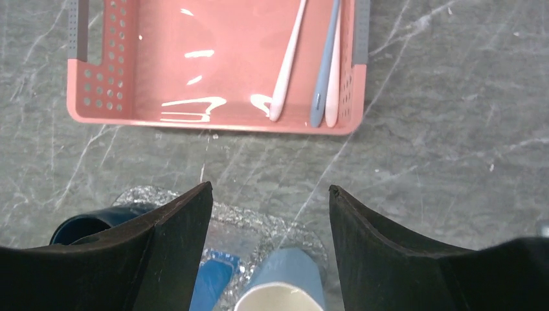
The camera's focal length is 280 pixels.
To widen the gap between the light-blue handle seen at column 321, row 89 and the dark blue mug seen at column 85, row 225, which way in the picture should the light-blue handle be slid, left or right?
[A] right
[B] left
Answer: A
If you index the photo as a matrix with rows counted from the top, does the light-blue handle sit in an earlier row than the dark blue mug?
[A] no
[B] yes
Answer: B
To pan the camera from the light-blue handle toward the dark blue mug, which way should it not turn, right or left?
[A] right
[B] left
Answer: A
